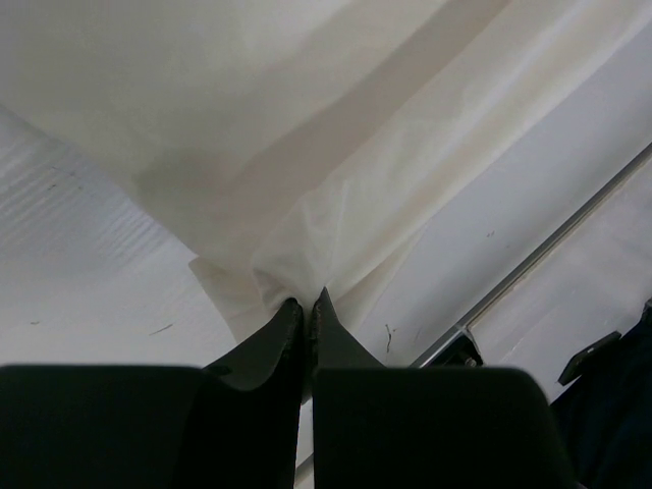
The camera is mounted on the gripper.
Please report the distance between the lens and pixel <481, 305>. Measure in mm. 404 millimetres
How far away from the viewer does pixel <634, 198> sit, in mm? 449 millimetres
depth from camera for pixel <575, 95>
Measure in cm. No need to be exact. 29 centimetres
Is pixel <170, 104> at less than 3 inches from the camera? No
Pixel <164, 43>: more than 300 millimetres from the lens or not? No
